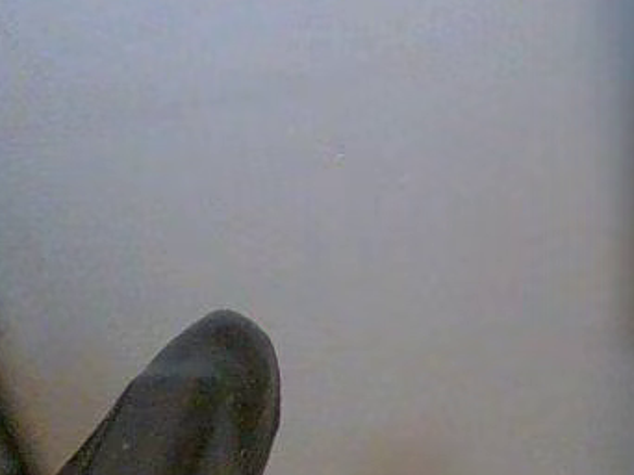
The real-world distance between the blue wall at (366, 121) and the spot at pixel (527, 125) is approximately 0.145m.
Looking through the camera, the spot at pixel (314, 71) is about 0.679m away.
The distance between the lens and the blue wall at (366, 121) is 0.689m.
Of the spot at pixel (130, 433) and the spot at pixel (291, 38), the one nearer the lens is the spot at pixel (130, 433).
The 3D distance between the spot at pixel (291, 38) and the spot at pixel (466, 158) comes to 0.188m.
